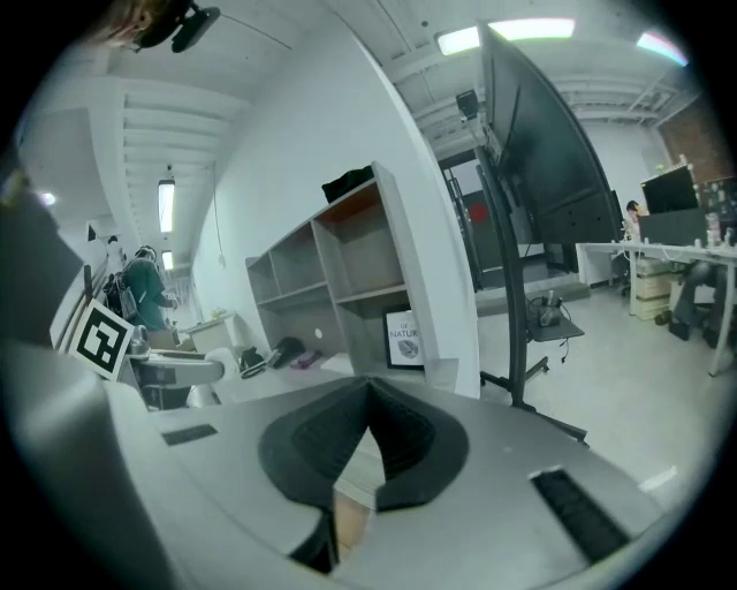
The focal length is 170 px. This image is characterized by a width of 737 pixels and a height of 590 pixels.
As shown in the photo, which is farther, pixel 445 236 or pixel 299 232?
pixel 299 232

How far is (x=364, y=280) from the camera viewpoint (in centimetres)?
61.2

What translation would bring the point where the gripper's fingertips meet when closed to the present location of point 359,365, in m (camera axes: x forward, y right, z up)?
(0.474, -0.031, -0.216)

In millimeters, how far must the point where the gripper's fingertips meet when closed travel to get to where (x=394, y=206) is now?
415

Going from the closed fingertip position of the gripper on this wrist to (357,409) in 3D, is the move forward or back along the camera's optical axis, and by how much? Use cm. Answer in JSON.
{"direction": "back", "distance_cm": 2.0}

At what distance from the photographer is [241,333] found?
1.50 meters

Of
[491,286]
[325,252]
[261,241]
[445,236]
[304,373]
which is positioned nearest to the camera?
[445,236]

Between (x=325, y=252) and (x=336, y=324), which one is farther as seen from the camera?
(x=336, y=324)

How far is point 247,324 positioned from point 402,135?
1.72 meters

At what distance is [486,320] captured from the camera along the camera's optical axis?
2.25m

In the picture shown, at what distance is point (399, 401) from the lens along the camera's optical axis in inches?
2.94

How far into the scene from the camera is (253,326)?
1255mm

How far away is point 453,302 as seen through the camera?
1.582 feet

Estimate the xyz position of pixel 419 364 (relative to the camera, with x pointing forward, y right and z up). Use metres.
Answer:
(0.505, 0.154, -0.234)

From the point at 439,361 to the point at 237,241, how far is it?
5.026ft

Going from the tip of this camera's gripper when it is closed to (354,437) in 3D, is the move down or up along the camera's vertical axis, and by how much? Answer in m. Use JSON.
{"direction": "down", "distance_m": 0.031}

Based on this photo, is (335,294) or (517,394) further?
(517,394)

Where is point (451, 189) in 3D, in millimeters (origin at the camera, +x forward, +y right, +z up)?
(2886, 1575, 1946)

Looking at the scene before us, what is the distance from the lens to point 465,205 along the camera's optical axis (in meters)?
2.90

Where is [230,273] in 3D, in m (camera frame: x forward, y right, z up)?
(1.333, -1.286, 0.151)

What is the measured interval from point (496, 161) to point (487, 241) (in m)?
2.96

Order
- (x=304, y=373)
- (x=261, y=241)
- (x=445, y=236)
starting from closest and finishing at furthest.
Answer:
(x=445, y=236), (x=304, y=373), (x=261, y=241)

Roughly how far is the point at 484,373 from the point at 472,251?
265.2 cm

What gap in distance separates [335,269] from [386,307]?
0.713ft

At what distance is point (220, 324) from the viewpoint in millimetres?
1045

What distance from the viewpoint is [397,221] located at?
0.41 meters

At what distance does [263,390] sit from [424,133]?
10.321 ft
